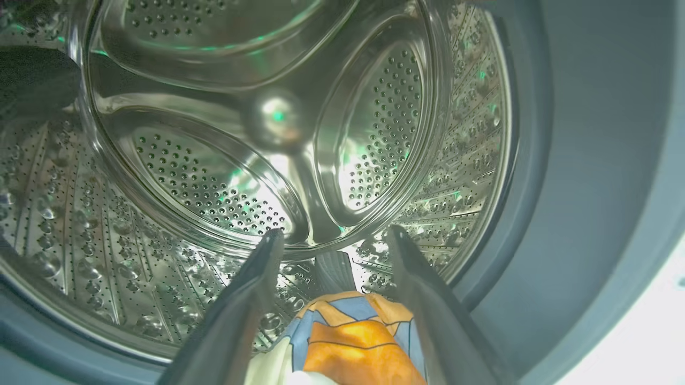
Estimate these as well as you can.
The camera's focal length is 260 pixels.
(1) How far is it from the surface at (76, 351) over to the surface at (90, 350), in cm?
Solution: 0.9 centimetres
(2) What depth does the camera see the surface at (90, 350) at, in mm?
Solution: 178 millimetres
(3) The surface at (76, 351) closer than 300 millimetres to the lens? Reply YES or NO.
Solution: YES
